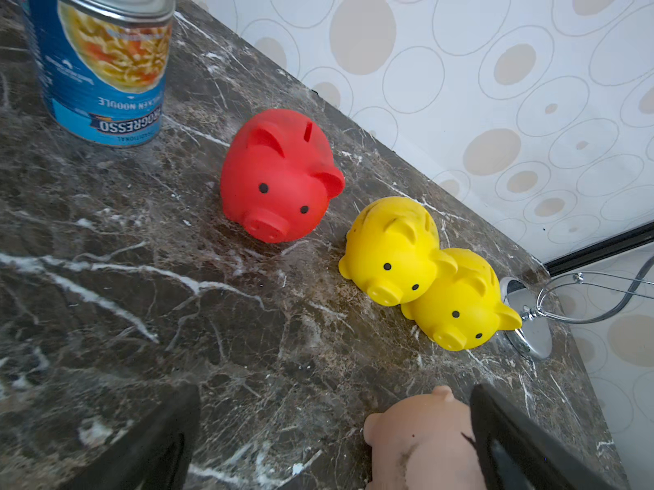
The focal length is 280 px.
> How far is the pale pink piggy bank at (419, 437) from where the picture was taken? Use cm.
Around 20.2 cm.
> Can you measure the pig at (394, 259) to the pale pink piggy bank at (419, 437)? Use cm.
Roughly 13.5 cm.
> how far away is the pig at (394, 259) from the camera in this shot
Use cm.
The pig at (394, 259) sits about 26.3 cm away.
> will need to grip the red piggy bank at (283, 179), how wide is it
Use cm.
I'd estimate 9.3 cm.
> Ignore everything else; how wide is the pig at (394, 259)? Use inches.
Around 4.0 in across.
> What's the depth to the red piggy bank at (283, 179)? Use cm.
Close to 21.3 cm.
